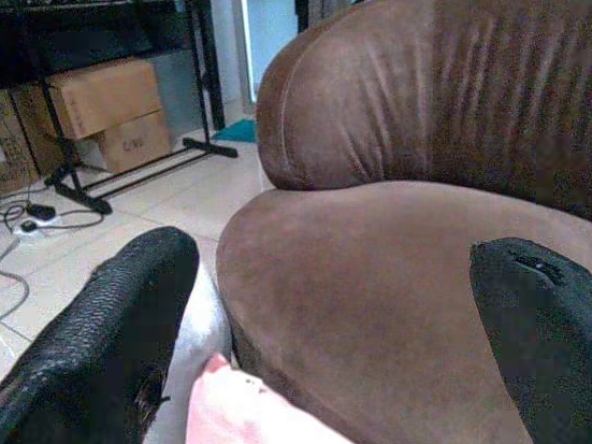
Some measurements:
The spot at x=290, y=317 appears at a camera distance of 51 centimetres.
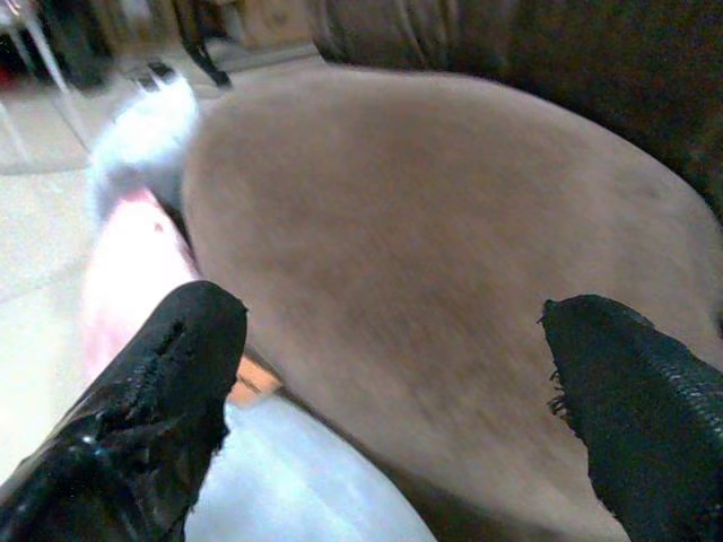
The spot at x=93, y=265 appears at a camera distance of 49 centimetres.
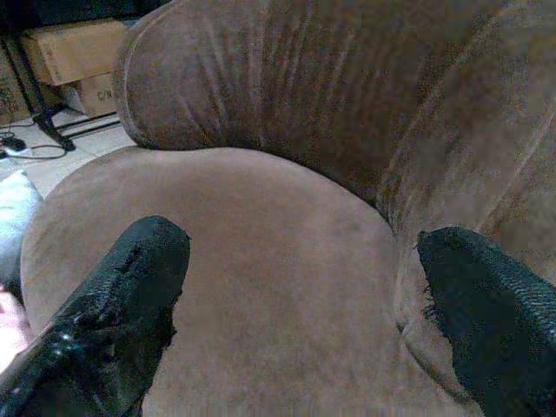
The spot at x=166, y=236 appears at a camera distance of 9 centimetres.
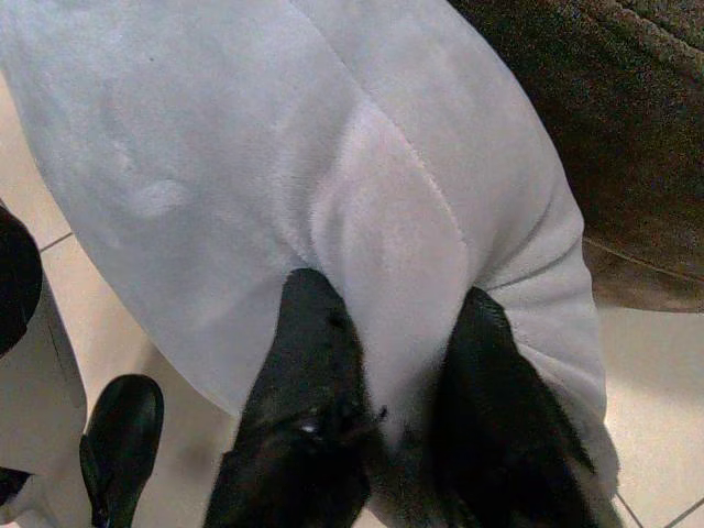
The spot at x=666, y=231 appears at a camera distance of 19 centimetres.
